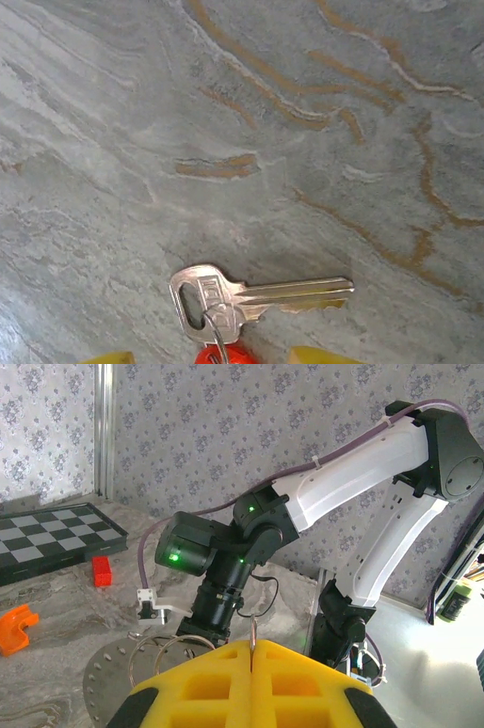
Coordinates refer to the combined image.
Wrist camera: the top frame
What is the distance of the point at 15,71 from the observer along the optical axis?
13.1 cm

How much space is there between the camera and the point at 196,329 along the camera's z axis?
4.84 inches

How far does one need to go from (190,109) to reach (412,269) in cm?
6.6

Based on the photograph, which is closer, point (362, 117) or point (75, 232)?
point (362, 117)

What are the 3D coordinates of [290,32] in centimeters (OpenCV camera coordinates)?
(1.1, -3.3, 9.6)

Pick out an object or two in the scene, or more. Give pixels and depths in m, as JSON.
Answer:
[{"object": "grey marbled bench", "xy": [56, 115], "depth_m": 0.128}]

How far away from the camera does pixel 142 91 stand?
11.4 cm

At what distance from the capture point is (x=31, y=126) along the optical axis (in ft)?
0.438

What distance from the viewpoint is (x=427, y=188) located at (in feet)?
0.300

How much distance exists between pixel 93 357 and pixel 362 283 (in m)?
0.104

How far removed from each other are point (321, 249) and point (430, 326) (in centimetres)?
3.0

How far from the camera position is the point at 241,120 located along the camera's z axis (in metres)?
0.105

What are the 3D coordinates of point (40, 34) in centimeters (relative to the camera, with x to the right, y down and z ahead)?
(-6.1, -4.5, 12.4)

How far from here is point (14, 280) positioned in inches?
6.10

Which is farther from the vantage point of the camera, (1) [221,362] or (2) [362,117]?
(1) [221,362]

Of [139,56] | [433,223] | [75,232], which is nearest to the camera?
[433,223]

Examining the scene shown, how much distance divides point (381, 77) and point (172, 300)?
0.085 m

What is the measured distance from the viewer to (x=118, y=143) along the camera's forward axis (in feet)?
0.396
